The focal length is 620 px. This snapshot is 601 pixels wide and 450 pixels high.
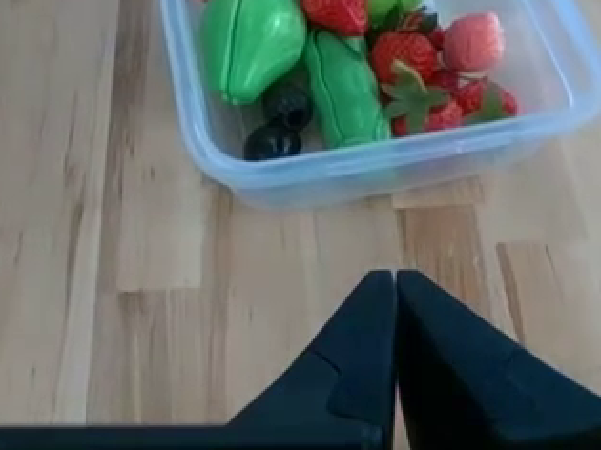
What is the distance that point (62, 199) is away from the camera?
287mm

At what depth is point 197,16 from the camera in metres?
0.312

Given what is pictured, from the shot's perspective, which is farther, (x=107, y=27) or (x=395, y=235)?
(x=107, y=27)

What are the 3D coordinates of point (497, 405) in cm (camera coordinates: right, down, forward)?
(2.0, 1.8, 6.2)

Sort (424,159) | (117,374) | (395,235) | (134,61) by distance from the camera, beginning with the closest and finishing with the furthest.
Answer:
(424,159) → (117,374) → (395,235) → (134,61)

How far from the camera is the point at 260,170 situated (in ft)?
0.748

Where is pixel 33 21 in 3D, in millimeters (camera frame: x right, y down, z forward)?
(-140, -107, 328)

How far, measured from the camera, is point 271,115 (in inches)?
11.85

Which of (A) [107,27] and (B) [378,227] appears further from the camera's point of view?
(A) [107,27]

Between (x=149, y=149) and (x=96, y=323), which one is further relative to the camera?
(x=149, y=149)

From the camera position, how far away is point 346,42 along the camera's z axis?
292 mm

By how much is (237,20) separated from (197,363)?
0.496ft

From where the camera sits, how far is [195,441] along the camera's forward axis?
0.036m

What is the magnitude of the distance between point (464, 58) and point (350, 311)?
0.231 m

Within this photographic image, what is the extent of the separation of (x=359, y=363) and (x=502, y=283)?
0.221 m

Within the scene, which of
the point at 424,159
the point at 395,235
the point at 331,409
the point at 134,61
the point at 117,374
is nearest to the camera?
the point at 331,409

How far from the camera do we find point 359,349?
0.075 meters

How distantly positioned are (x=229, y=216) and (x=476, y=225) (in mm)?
114

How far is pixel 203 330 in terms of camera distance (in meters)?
0.264

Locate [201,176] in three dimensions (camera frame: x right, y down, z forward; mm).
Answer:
(-46, -23, 293)

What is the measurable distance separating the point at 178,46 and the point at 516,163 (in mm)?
170

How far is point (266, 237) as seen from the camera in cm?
28.2
